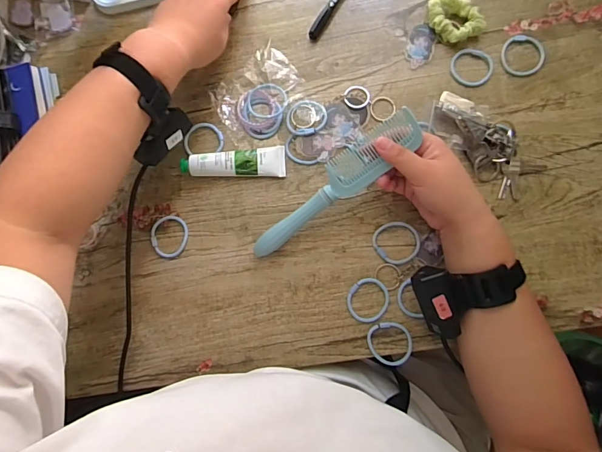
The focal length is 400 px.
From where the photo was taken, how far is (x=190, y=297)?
47.1cm

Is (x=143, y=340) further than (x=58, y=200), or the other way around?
(x=143, y=340)

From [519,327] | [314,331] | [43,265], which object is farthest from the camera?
[314,331]

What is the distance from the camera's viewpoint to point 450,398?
1.765 feet

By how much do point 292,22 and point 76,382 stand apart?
1.650 ft

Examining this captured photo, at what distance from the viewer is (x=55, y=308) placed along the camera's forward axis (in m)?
0.287

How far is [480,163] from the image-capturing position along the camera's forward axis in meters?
0.458

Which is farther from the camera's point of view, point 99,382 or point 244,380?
point 99,382

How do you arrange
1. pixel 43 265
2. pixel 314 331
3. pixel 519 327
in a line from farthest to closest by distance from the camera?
pixel 314 331 → pixel 519 327 → pixel 43 265

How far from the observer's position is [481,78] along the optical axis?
1.559ft

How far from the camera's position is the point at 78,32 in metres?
0.526

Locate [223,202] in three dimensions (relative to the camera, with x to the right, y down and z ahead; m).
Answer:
(-0.094, -0.029, 0.485)

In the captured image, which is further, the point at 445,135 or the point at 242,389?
the point at 445,135

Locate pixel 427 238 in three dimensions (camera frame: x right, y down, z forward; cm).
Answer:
(14.4, 1.4, 45.9)

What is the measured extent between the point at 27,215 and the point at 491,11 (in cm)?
53.6

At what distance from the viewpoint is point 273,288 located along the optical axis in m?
0.465

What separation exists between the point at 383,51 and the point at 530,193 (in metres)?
0.241

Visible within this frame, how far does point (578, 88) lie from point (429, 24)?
0.188 m

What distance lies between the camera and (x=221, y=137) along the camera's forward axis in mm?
488

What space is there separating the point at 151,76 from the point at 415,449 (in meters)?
0.387

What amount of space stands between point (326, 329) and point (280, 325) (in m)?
0.053

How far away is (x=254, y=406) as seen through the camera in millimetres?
286

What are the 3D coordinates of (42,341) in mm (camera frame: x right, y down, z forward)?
(-168, 75, 262)
